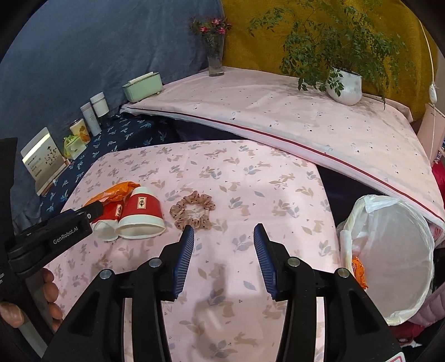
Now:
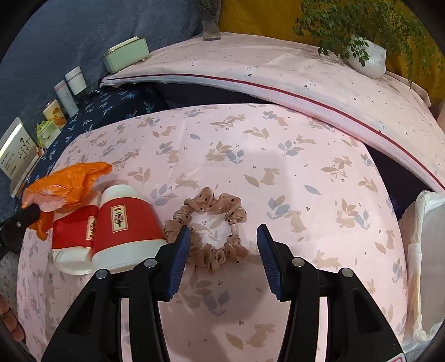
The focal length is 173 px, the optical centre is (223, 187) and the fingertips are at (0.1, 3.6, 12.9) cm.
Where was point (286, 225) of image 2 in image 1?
[238, 212]
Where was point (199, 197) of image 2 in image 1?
[191, 195]
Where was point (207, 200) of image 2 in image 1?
[195, 197]
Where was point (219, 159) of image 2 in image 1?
[206, 176]
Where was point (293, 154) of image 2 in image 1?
[252, 174]
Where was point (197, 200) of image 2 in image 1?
[189, 197]
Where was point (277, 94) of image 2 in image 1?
[251, 133]
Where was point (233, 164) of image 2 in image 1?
[214, 179]
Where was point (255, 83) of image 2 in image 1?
[236, 125]
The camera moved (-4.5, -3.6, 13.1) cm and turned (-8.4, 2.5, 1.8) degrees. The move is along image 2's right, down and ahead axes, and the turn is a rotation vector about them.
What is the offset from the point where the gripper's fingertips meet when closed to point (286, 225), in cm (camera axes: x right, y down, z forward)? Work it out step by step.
Match in image 1: (238, 212)
Lens distortion: too large to triangulate
Depth by eye: about 14.7 cm
Right of the camera: about 5.7 cm
Down from the camera: about 3.5 cm
Offset = (right, down, depth) - fingertips = (5.7, 3.5, 14.7) - (0.1, 3.6, 12.9) = (5.6, -0.1, 1.8) cm
Between the fingers? no
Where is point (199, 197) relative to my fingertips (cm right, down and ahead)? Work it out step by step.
Match in image 1: (191, 195)
Lens distortion: small
Corrected for the turn = (191, 195) rotated by (8.4, -2.5, -1.8) degrees = (183, 171)
Disparity in y = 171 - 197 = -26 px
Pixels from centre = 171 - 187 = -16 px
Depth = (focal length * move down - pixels from centre * move ahead) / disparity = (173 * (-3.6) - (-16) * 13.1) / (-26) = (-622.8 - (-209.6)) / (-26) = -413.2 / (-26) = 15.9 cm
Right of the camera = (x - centre x) * depth / focal length = (199 - 223) * 15.9 / 173 = -2.2 cm
Down from the camera = (y - centre y) * depth / focal length = (197 - 187) * 15.9 / 173 = 0.9 cm
Offset = (right, down, depth) - fingertips = (-2.2, 0.9, 15.9) - (0.1, 3.6, 12.9) = (-2.3, -2.7, 3.0) cm
Between the fingers? no
